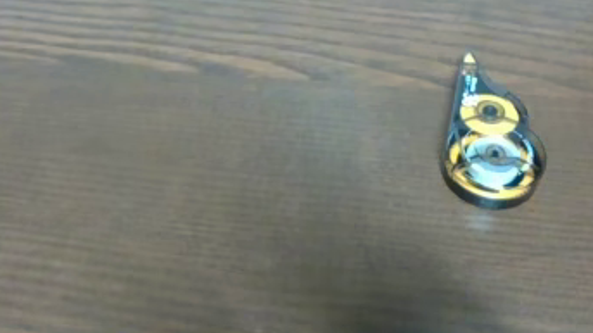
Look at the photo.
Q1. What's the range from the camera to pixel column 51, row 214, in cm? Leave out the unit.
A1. 26

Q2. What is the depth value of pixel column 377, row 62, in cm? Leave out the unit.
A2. 31

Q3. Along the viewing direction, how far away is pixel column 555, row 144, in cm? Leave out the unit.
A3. 27

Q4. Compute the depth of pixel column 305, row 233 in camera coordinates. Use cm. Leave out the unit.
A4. 24

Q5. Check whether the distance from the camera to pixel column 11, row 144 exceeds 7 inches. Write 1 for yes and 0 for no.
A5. 1

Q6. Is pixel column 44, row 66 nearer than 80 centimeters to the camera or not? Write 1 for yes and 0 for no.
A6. 1

